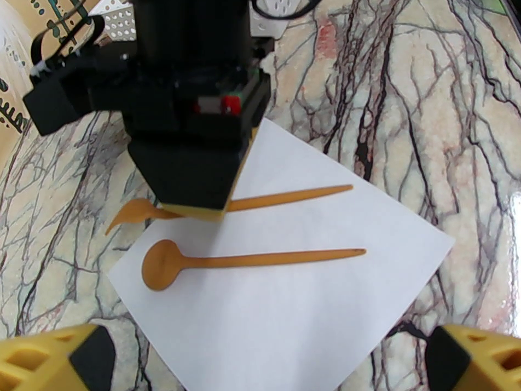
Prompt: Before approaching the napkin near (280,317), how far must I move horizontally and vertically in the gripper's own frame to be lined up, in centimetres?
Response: 1.6 to the right; 10.8 down

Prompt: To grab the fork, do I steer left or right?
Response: right

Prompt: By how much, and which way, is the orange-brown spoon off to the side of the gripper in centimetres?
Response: 0.5 to the left

